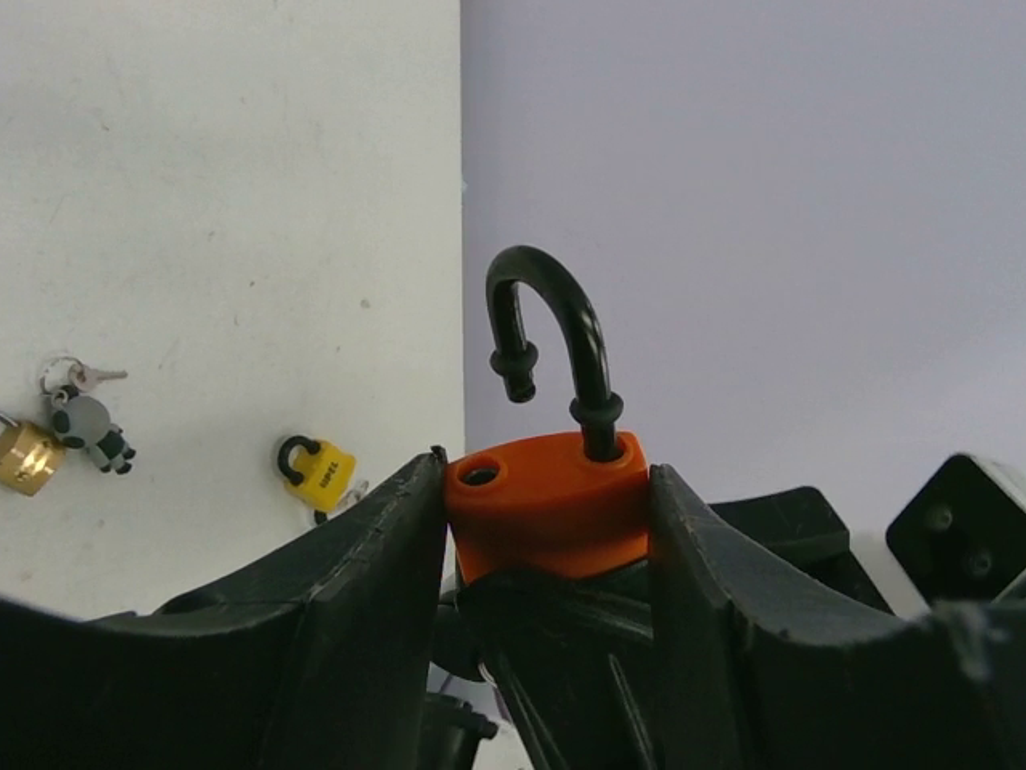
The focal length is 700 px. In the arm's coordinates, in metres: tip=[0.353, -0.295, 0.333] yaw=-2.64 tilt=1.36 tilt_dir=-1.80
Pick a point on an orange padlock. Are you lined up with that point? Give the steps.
Orange padlock: at (545, 493)
Where the gripper would land if lowered vertically: (544, 472)
Offset right in the image ≈ -0.013 m
Offset up in the image ≈ -0.002 m
Image right, in the arm's axes = (cos(yaw), sin(yaw)) = (cos(-2.64), sin(-2.64)) = (-0.877, -0.481)
Image up, in the arm's axes = (-sin(yaw), cos(yaw)) = (0.481, -0.877)
Move = offset right × image right + offset up × image up = -0.013 × (-0.877, -0.481) + (-0.002) × (0.481, -0.877) = (0.010, 0.008) m
Goal = tip + move = (0.353, -0.295) + (0.010, 0.008) = (0.363, -0.287) m
Length of the move = √(0.010² + 0.008²) = 0.013 m
Lined up (within 0.02 m)? 0.013 < 0.02, so yes
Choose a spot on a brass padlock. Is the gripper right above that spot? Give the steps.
Brass padlock: at (21, 457)
Where the gripper would land if lowered vertically: (544, 472)
Offset right in the image ≈ 0.092 m, after correcting for the viewing angle (in raw pixels, the point is left of the landing spot)
Offset up in the image ≈ -0.029 m, after correcting for the viewing angle (in raw pixels, the point is above the landing spot)
Image right, in the arm's axes = (cos(yaw), sin(yaw)) = (cos(-2.64), sin(-2.64)) = (-0.877, -0.481)
Image up, in the arm's axes = (-sin(yaw), cos(yaw)) = (0.481, -0.877)
Move = offset right × image right + offset up × image up = 0.092 × (-0.877, -0.481) + (-0.029) × (0.481, -0.877) = (-0.095, -0.019) m
Goal = tip + move = (0.353, -0.295) + (-0.095, -0.019) = (0.258, -0.314) m
Length of the move = √((-0.095)² + (-0.019)²) = 0.097 m
Lined up (within 0.02 m)? 0.097 ≥ 0.02, so no
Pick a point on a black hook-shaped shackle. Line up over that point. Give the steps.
Black hook-shaped shackle: at (523, 265)
Where the gripper would land if lowered vertically: (544, 472)
Offset right in the image ≈ -0.012 m
Offset up in the image ≈ 0.043 m
Image right, in the arm's axes = (cos(yaw), sin(yaw)) = (cos(-2.64), sin(-2.64)) = (-0.877, -0.481)
Image up, in the arm's axes = (-sin(yaw), cos(yaw)) = (0.481, -0.877)
Move = offset right × image right + offset up × image up = -0.012 × (-0.877, -0.481) + 0.043 × (0.481, -0.877) = (0.031, -0.032) m
Goal = tip + move = (0.353, -0.295) + (0.031, -0.032) = (0.384, -0.327) m
Length of the move = √(0.031² + (-0.032)²) = 0.045 m
Lined up before the move (within 0.02 m)? 0.045 ≥ 0.02, so no
